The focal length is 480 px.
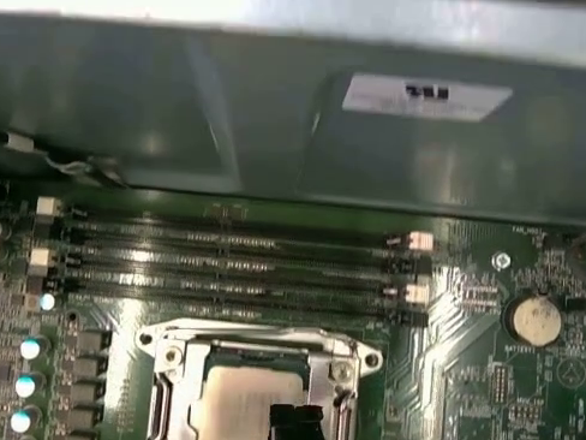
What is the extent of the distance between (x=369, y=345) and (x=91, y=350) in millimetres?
114

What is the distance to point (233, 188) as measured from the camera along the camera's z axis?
19.6 centimetres

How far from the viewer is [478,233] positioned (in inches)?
8.17

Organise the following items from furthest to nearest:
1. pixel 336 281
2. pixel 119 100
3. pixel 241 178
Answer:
pixel 336 281 → pixel 241 178 → pixel 119 100

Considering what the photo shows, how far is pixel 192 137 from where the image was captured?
0.138 meters

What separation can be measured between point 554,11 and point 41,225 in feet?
0.586

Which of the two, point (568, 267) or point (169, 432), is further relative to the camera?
point (568, 267)

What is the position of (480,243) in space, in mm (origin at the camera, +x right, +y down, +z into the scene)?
(80, 10, 207)

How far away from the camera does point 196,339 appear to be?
0.190 metres

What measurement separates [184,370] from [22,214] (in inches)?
3.79

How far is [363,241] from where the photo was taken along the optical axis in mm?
202

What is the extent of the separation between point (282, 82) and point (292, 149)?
0.044 metres

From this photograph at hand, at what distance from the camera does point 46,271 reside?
0.581ft

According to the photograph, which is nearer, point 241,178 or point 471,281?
point 241,178

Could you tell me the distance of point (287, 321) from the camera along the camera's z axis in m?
0.196

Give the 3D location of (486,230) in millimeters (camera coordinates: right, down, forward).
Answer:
(83, 5, 208)

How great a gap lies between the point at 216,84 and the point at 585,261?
0.601ft

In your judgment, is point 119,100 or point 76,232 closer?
point 119,100

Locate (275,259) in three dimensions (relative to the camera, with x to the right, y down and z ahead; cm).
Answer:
(-0.7, 1.6, 19.9)

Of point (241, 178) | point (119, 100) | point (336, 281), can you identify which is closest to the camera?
point (119, 100)

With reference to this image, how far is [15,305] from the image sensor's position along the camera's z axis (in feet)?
0.626

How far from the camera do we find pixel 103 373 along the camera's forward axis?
189mm

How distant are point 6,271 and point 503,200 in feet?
0.656
